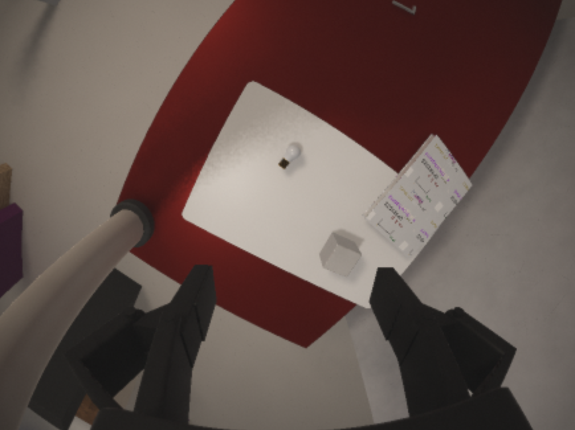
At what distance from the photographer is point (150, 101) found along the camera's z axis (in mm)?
993

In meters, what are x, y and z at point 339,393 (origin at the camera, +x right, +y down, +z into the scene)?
(0.491, 1.594, 1.858)

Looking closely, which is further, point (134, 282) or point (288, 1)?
point (134, 282)

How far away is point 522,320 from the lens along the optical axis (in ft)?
1.032

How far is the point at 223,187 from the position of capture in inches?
15.61

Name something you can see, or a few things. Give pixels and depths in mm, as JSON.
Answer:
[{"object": "book", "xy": [419, 197], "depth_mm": 396}, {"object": "bulb", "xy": [290, 155], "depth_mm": 362}, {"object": "block", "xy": [339, 254], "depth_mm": 393}]

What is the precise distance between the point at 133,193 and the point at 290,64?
13.38 inches

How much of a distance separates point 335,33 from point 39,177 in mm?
1821

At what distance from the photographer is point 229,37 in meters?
0.313

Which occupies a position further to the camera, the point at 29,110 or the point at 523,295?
the point at 29,110

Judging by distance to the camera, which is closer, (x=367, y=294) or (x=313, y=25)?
(x=313, y=25)

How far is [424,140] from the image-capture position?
0.378 m

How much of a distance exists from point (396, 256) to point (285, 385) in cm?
187.8

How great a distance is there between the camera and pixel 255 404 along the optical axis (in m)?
1.894

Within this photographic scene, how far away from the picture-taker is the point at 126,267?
1.312 meters

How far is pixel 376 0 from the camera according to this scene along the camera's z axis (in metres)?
0.291

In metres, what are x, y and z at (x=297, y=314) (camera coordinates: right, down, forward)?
(0.022, 0.205, 0.499)

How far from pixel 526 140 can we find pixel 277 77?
0.728m
